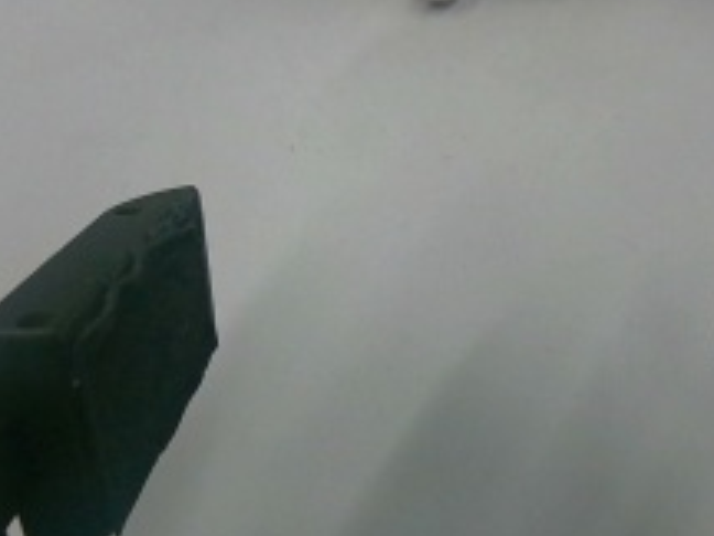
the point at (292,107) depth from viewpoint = 18.7 cm.
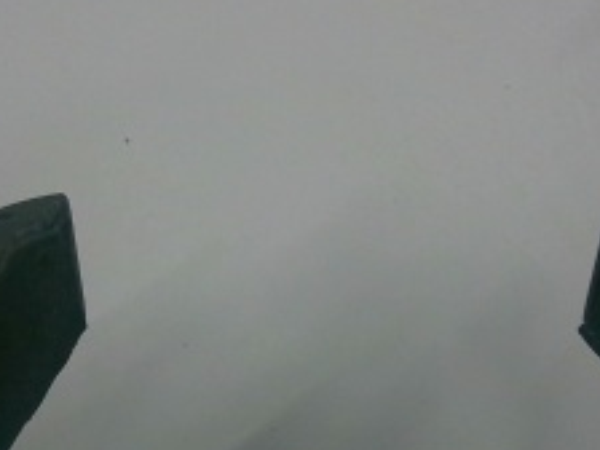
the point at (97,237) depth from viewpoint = 16.5 cm.
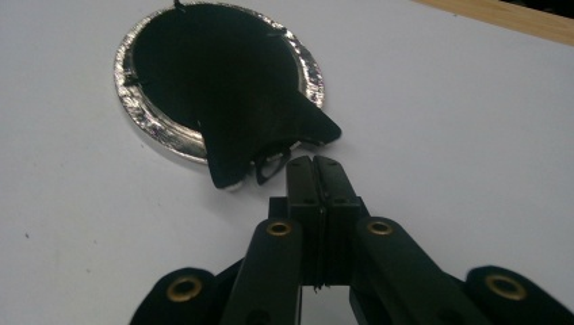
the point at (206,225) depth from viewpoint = 13.9 cm.
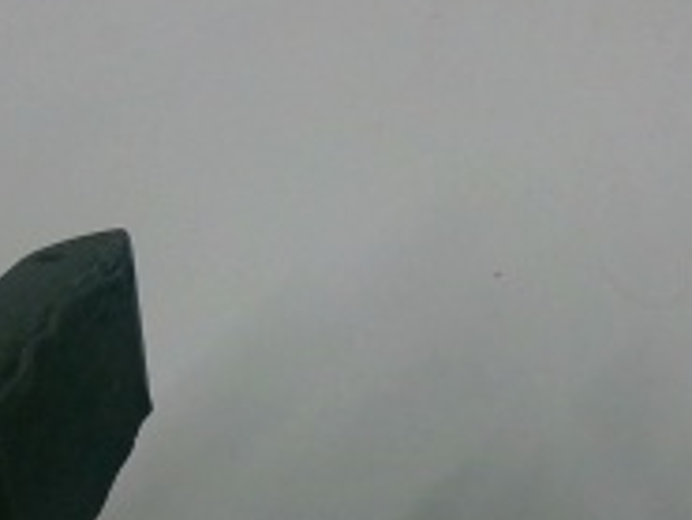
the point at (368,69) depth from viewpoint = 20.9 cm.
